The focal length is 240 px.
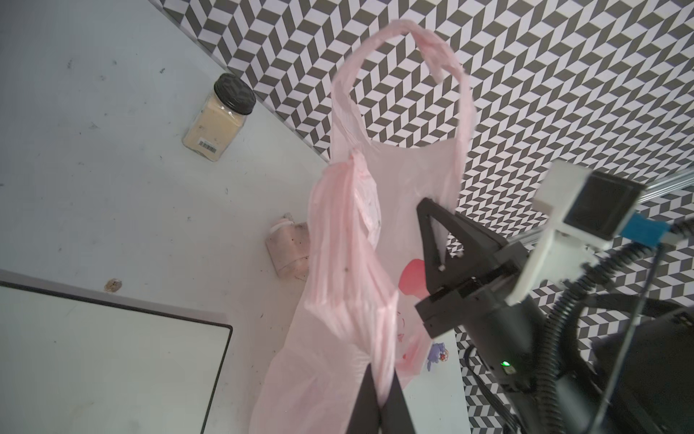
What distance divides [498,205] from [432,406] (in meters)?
0.534

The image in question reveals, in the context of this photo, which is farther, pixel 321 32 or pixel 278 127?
pixel 278 127

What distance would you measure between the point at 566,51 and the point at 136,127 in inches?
25.78

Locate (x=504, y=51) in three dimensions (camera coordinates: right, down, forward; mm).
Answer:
(228, -304, 424)

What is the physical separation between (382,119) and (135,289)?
47.8cm

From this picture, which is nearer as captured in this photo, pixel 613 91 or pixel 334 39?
pixel 334 39

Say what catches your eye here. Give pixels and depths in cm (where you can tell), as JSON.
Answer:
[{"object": "beige box", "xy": [287, 250], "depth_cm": 33.7}, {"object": "bag", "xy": [346, 263]}]

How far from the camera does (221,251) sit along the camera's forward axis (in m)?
0.313

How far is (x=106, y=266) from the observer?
0.227 metres

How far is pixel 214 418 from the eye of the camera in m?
0.247

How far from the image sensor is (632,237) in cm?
13.5

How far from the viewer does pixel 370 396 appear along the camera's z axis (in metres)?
0.070

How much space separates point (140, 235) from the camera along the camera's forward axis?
0.254m

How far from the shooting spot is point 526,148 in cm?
57.4

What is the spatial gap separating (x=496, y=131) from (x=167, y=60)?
60.4 cm

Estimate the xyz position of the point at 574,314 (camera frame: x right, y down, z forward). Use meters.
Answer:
(0.131, 0.047, 0.158)

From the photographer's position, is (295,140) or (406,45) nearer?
(406,45)

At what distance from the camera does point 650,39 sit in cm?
40.1
